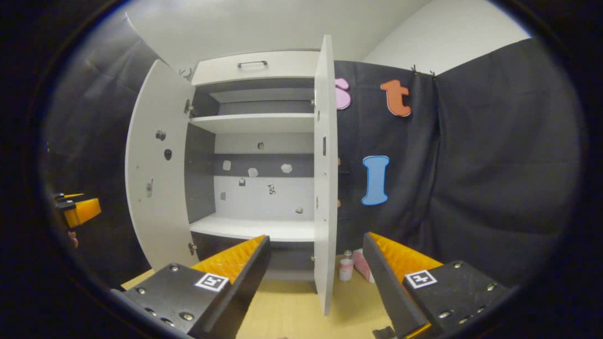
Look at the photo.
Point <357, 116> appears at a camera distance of 34.4 inches.
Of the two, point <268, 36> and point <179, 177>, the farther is point <268, 36>.
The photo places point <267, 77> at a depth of 21.0 inches.
